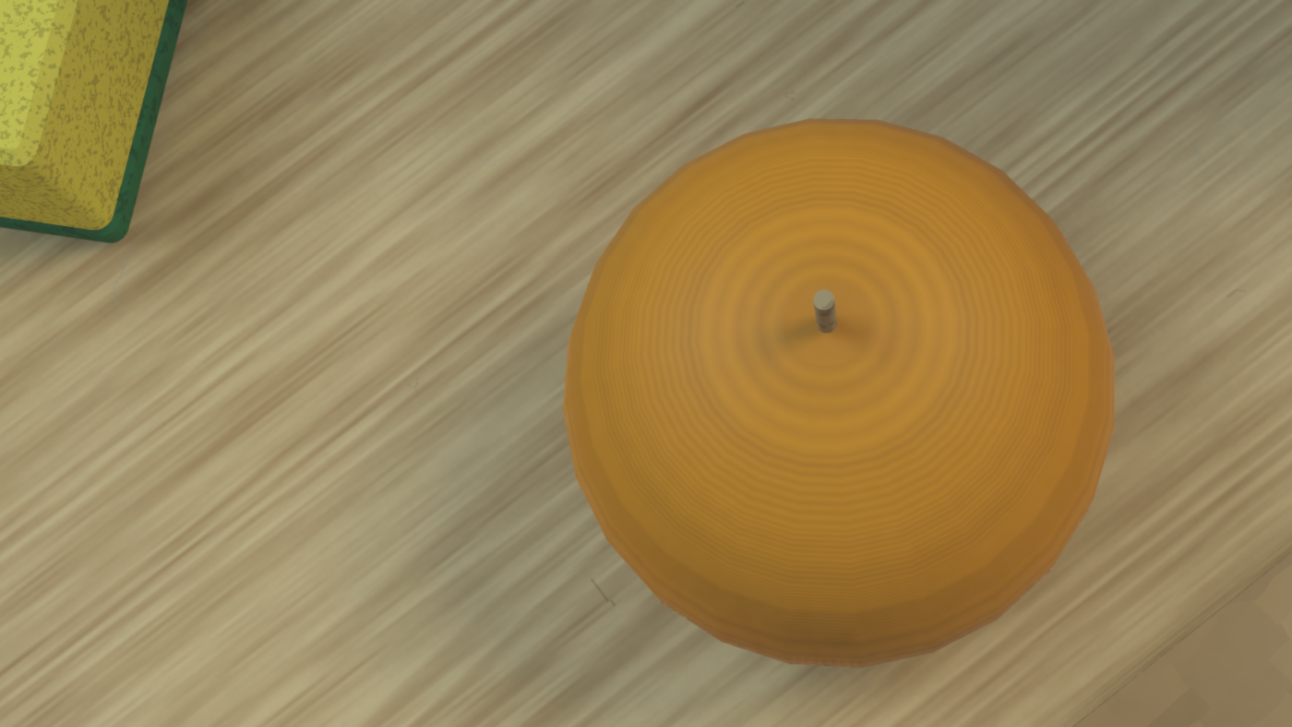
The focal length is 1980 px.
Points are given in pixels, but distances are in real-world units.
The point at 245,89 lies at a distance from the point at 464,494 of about 8.2 centimeters.
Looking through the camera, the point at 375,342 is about 32.5 centimeters away.
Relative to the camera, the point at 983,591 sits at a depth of 25.4 centimeters.
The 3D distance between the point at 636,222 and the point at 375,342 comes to 7.4 centimeters.
